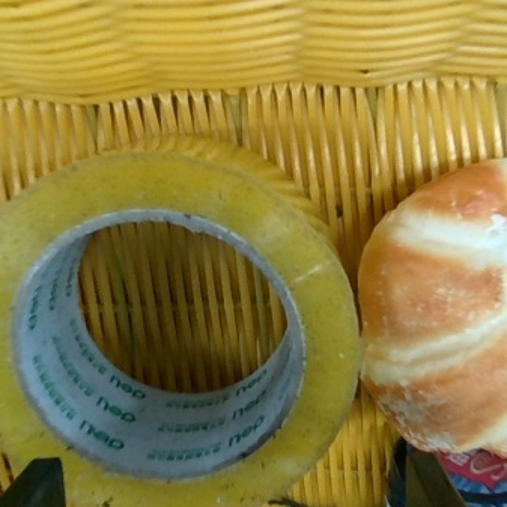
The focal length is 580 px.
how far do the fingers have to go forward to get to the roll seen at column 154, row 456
About 1.7 centimetres, forward only.
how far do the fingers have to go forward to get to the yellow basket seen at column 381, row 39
About 0.5 centimetres, forward only.
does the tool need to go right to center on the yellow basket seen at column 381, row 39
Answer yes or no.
yes
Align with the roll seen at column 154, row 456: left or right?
Left.
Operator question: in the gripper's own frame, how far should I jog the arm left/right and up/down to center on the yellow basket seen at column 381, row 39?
You'd move 3.9 centimetres to the right and 11.7 centimetres up.
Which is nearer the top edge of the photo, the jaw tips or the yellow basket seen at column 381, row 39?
The yellow basket seen at column 381, row 39 is closer to the top edge than the jaw tips.
